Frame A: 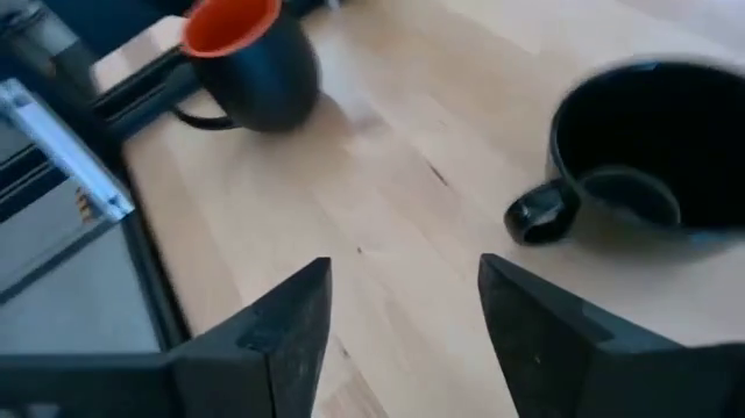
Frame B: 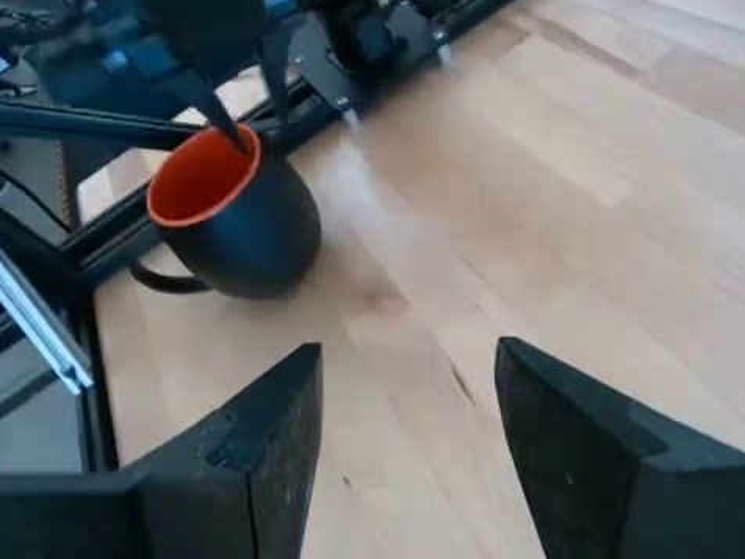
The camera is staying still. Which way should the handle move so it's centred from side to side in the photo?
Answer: right
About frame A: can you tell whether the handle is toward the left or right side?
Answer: right
